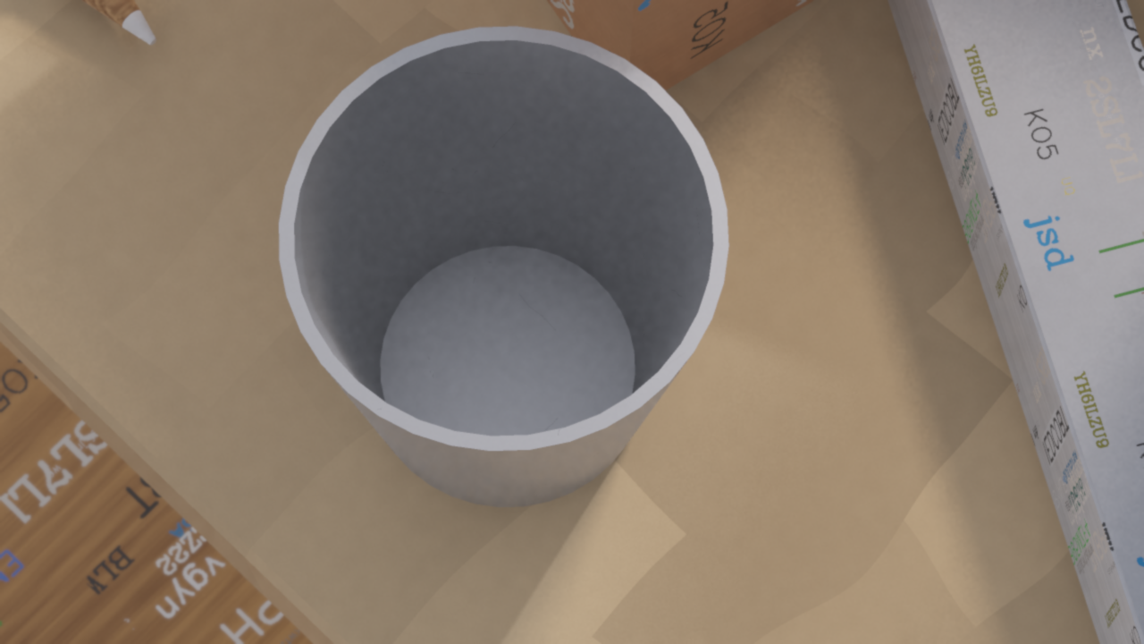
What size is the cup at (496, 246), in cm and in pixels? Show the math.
Physical span ≈ 8.9 cm
Edges: (370, 422), (630, 63)
Apparent span = √((630 − 370)² + (422 − 63)²) = 443 px
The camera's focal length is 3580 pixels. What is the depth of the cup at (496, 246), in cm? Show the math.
Depth = focal length × physical span / apparent span = 3580 × 8.9 / 443 = 71.9 cm
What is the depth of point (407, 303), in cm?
79.3
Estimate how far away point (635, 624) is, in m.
0.775
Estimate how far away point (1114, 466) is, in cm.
74.6
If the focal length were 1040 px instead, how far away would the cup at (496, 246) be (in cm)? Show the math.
Depth = focal length × physical span / apparent span = 1040 × 8.9 / 443 = 20.9 cm
